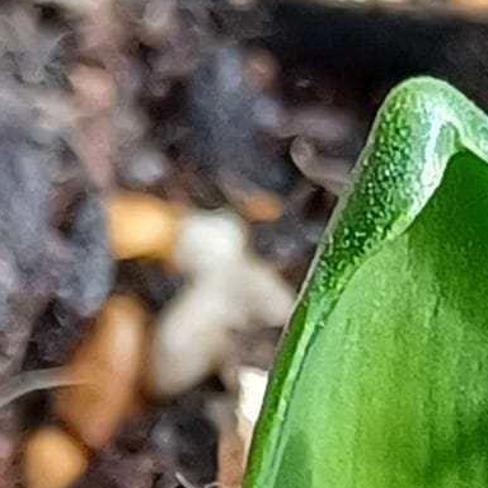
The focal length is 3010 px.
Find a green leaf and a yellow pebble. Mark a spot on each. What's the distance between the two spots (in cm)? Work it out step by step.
Green leaf: at (414, 371), depth ~ 15.6 cm
Yellow pebble: at (104, 372), depth ~ 21.4 cm
Offset across the image ~ 2.4 cm
Depth offset = 21.4 - 15.6 = 5.8 cm
Straight-line distance = sqrt(offset across the image**2 + depth offset**2) = sqrt(2.4**2 + 5.8**2) = 6.3 cm
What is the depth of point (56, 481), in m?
0.21
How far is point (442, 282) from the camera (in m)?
0.15
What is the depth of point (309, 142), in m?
0.23
